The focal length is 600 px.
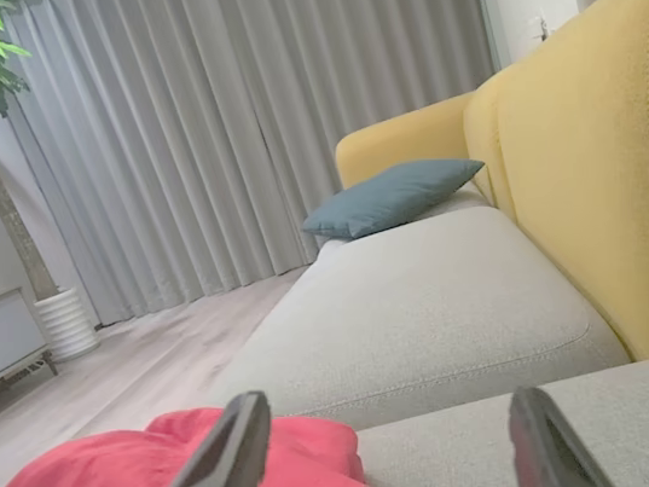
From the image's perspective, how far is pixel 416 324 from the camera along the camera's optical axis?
2.427 ft

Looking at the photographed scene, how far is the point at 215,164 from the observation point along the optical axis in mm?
3935

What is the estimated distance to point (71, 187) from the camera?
4118 millimetres

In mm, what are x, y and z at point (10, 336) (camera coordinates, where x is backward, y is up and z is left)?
(-2929, -449, 1486)

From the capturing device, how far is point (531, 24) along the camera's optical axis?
7.680ft

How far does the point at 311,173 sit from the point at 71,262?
5.694ft

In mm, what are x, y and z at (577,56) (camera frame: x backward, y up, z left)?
(-693, 209, -285)

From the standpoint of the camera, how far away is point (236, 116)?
3864 mm

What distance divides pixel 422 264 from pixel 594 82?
507 mm

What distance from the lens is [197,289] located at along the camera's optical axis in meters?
4.098

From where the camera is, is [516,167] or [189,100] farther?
[189,100]

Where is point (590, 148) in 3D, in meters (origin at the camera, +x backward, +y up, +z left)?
(-0.650, 0.103, -0.288)

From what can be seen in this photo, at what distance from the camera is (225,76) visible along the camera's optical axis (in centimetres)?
383.9

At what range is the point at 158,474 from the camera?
0.878 feet

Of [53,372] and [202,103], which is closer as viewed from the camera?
[53,372]

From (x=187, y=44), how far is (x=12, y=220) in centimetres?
142.0

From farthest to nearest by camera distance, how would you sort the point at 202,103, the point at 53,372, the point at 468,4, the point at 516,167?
the point at 202,103, the point at 468,4, the point at 53,372, the point at 516,167

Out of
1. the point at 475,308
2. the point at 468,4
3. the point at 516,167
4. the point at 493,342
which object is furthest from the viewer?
the point at 468,4

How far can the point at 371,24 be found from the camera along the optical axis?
366.2 cm

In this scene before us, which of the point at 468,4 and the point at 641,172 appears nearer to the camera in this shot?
the point at 641,172

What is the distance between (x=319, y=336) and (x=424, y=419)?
36.9 centimetres

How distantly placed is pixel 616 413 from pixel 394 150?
2.577 meters

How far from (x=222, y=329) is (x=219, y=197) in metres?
1.307
